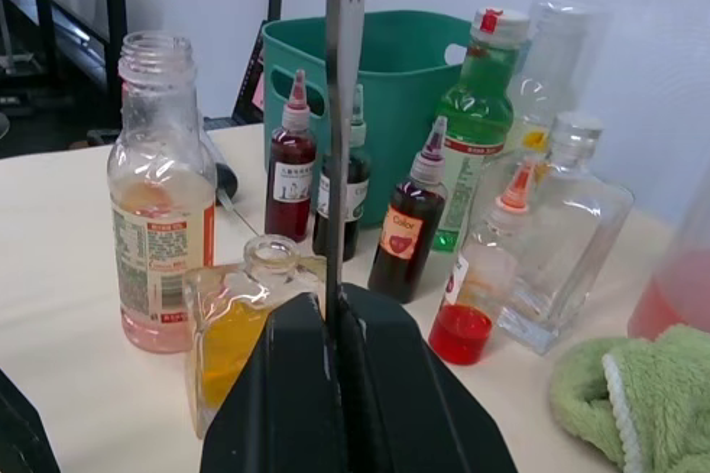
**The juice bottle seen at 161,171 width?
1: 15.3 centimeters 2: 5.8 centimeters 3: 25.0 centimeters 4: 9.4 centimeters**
2: 5.8 centimeters

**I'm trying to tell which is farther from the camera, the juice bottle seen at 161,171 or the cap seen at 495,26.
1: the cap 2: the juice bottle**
1: the cap

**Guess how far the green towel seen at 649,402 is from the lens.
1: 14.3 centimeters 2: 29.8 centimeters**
2: 29.8 centimeters

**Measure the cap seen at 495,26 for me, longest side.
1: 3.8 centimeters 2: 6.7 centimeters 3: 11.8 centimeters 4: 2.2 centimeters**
1: 3.8 centimeters

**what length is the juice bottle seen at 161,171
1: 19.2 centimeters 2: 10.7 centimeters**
1: 19.2 centimeters

